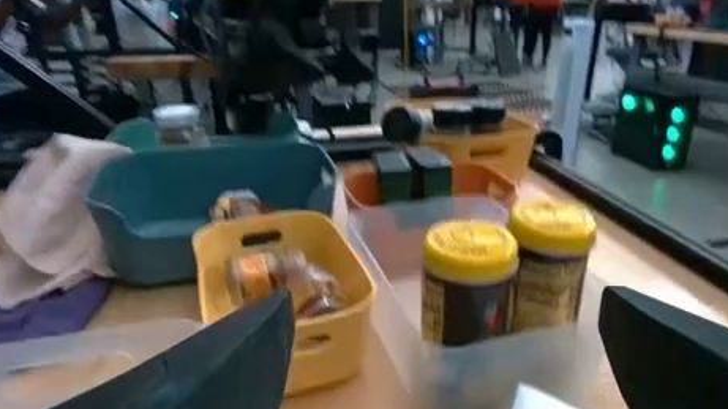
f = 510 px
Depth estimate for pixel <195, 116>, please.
56.2 centimeters
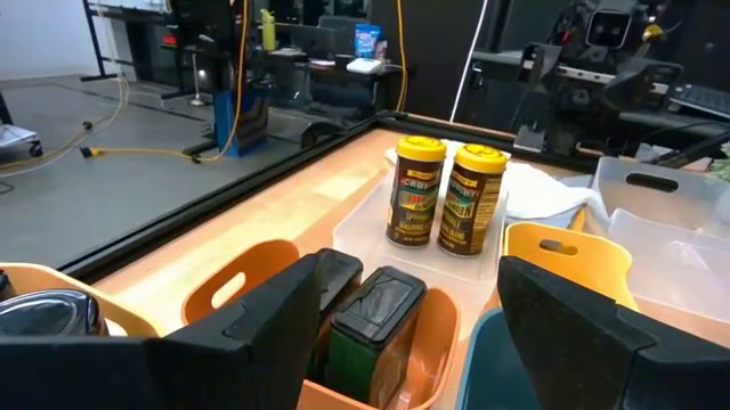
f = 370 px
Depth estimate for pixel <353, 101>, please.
313.4 centimeters
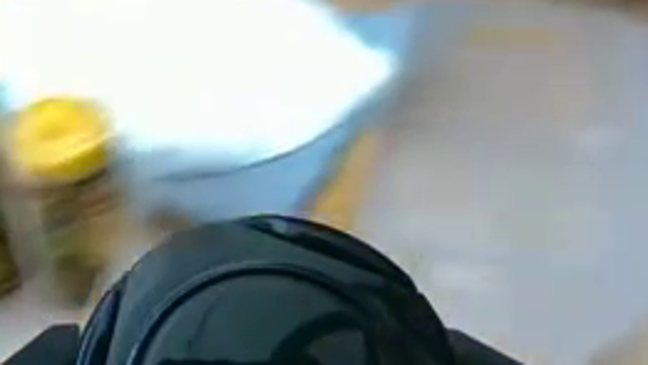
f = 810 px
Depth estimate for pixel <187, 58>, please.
55.2 centimeters
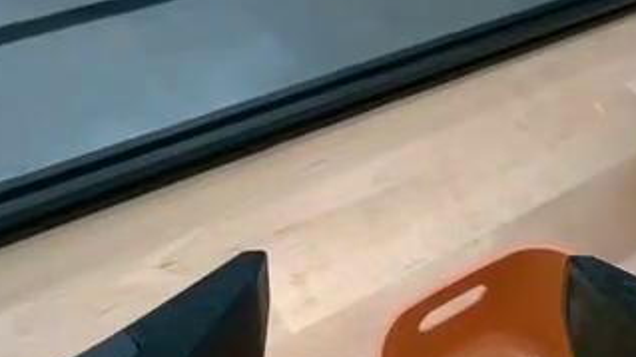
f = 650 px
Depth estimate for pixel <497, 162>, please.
36.2 centimeters
